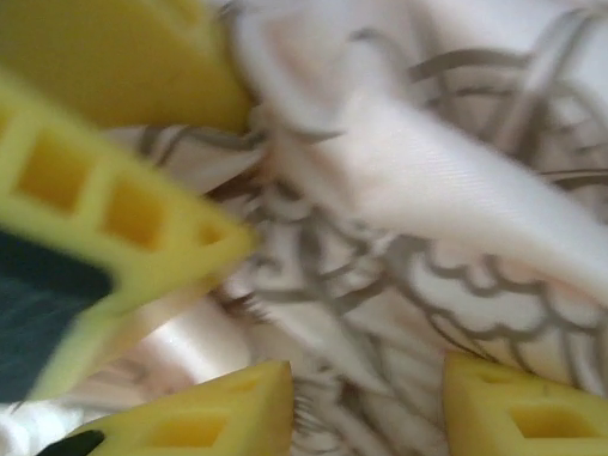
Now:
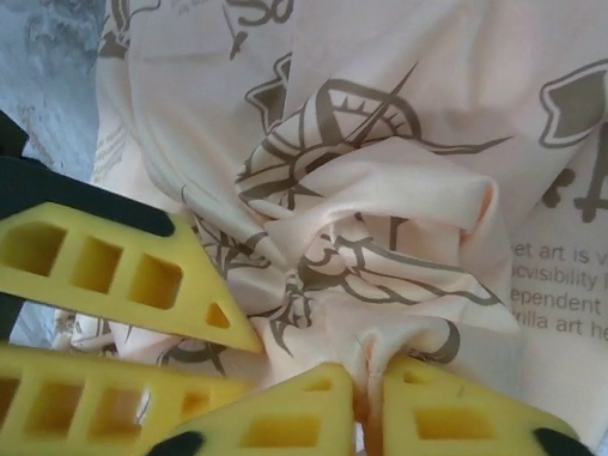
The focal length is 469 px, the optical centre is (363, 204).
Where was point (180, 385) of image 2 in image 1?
moved
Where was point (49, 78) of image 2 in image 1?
out of view
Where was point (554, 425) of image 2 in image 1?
on the gripper
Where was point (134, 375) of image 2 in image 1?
moved
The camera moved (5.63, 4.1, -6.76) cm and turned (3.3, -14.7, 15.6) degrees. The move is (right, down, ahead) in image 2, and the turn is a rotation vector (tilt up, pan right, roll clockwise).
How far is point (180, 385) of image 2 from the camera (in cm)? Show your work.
Match in image 1: it moved, so can't triangulate
Estimated depth ≈ 10.1 cm
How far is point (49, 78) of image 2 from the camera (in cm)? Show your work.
Match in image 1: out of view, so can't triangulate
Estimated depth ≈ 31.4 cm
